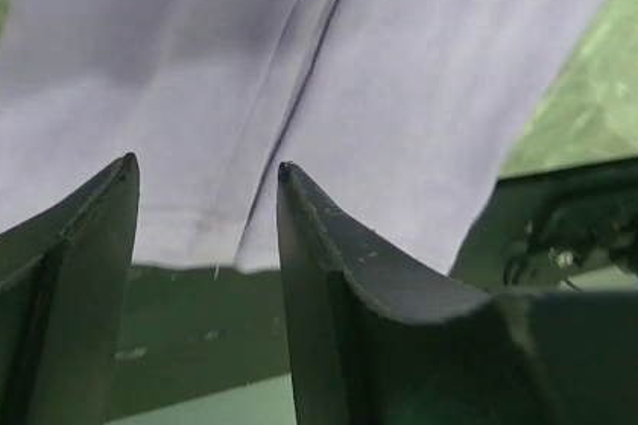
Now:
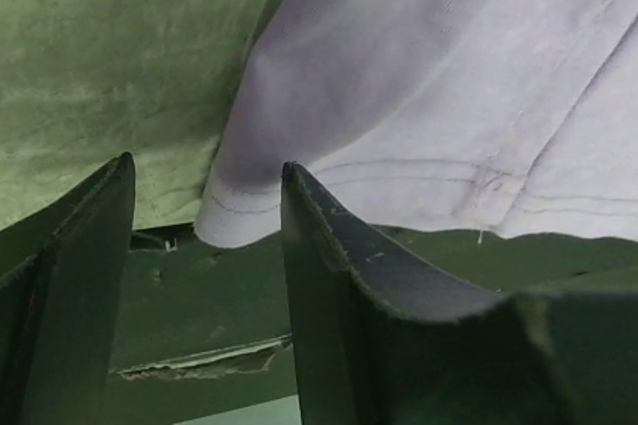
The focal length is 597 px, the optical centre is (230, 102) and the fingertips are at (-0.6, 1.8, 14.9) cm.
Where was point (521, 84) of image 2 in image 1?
[218, 142]
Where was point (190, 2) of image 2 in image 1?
out of view
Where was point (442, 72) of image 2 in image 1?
[143, 134]
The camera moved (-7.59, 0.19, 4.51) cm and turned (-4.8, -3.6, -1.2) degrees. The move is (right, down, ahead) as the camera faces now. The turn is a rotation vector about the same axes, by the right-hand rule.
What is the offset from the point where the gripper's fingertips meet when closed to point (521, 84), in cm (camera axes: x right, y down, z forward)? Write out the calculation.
In image 1: (218, 142)
Lens distortion: small
With the camera's turn undone = (218, 142) rotated by (4.8, 3.6, 1.2) degrees = (255, 92)
Disparity in x = 255 − 521 = -266 px
Pixels from centre = 255 − 230 = 25 px
Depth = (focal length × move right − pixels from centre × move ahead) ÷ disparity = (597 × (-7.59) − 25 × 4.51) ÷ (-266) = (-4531.23 − 112.75) ÷ (-266) = -4643.98 ÷ (-266) = 17.5 cm
Right of the camera = (x − centre x) × depth ÷ focal length = (521 − 230) × 17.5 ÷ 597 = 8.5 cm
Down from the camera = (y − centre y) × depth ÷ focal length = (84 − 102) × 17.5 ÷ 597 = -0.5 cm
From the fingertips = (right, down, depth) − fingertips = (8.5, -0.5, 17.5) − (-0.6, 1.8, 14.9) = (9.1, -2.3, 2.6) cm
Between the fingers? no
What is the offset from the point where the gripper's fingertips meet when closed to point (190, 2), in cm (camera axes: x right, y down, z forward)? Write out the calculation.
In image 1: out of view, so can't triangulate
Estimated depth ≈ 13.6 cm
Right of the camera = (x − centre x) × depth ÷ focal length = (190 − 230) × 13.6 ÷ 597 = -0.9 cm
Down from the camera = (y − centre y) × depth ÷ focal length = (2 − 102) × 13.6 ÷ 597 = -2.3 cm
From the fingertips = (right, down, depth) − fingertips = (-0.9, -2.3, 13.6) − (-0.6, 1.8, 14.9) = (-0.3, -4.1, -1.3) cm
Between the fingers? no
